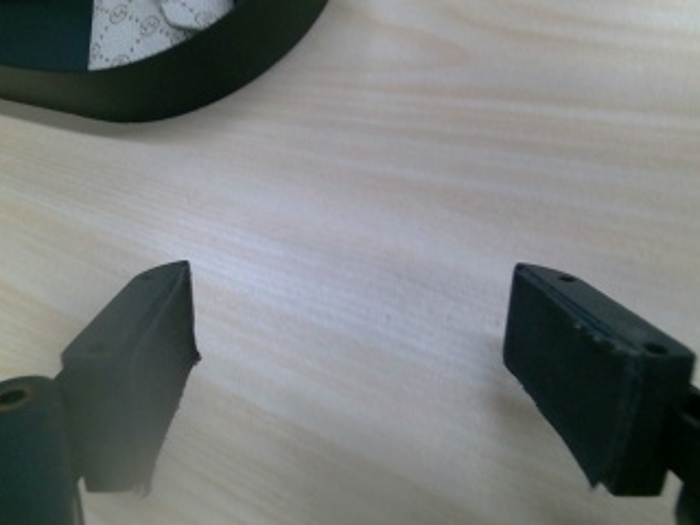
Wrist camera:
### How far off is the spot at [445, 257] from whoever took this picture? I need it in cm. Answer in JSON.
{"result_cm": 14.0}

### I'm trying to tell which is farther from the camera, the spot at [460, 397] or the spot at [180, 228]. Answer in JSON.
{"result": "spot at [180, 228]"}

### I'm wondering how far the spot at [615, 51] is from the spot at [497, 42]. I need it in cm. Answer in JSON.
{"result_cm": 3.5}

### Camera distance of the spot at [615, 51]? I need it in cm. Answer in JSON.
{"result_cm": 15.5}

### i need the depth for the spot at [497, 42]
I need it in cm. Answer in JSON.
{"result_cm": 16.4}

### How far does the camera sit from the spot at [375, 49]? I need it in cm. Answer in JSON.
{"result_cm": 17.4}

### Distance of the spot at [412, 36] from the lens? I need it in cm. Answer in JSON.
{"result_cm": 17.3}

